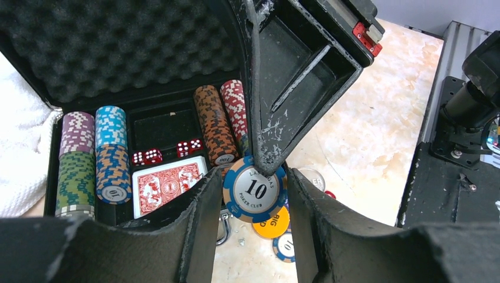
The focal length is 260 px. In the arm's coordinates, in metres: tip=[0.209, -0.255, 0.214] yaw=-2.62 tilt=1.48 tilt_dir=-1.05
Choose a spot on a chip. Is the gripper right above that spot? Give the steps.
Chip: pixel (283, 249)
Where the gripper would land: (254, 174)
Offset right in the image ≈ 0.035 m
Offset up in the image ≈ 0.001 m
Image right, in the arm's axes = (cos(yaw), sin(yaw)) = (cos(-2.62), sin(-2.62)) = (-0.867, -0.498)
Image up, in the arm's axes = (-sin(yaw), cos(yaw)) = (0.498, -0.867)
Move = offset right · image right + offset up · image up = 0.035 · (-0.867, -0.498) + 0.001 · (0.498, -0.867) = (-0.030, -0.018) m
Goal = tip + move = (0.209, -0.255) + (-0.030, -0.018) = (0.179, -0.273) m
Distance to move = √((-0.030)² + (-0.018)²) = 0.035 m
Lined up (within 0.02 m)? 0.035 ≥ 0.02, so no
